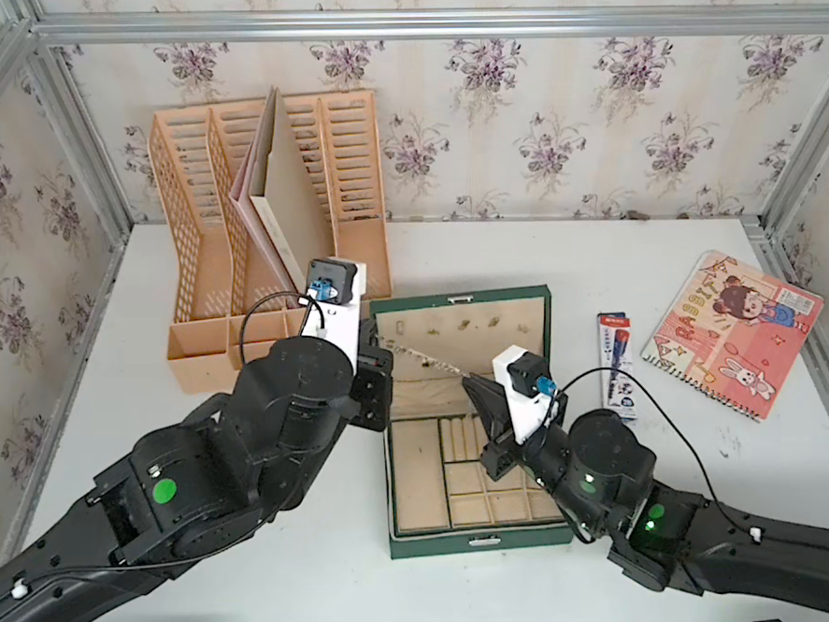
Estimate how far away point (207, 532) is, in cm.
41.6
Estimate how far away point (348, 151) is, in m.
1.107
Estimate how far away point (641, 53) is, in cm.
104.7
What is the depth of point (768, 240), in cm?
127.2
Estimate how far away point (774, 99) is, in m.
1.098
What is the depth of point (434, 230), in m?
1.239
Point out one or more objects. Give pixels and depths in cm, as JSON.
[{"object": "beaded silver jewelry chain", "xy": [432, 339], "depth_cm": 88.5}]
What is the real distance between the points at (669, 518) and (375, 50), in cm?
76.6
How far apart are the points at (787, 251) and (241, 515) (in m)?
1.155
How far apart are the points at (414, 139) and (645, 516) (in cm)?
73.7
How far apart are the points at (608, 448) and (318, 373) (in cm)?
28.0
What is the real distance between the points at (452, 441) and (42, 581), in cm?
56.3
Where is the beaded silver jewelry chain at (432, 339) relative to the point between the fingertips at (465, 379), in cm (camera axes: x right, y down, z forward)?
-3.6, -3.4, 13.2
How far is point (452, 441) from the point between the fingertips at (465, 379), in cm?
18.0
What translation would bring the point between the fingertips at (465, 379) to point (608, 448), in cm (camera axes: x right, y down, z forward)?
11.2, 3.5, -17.2
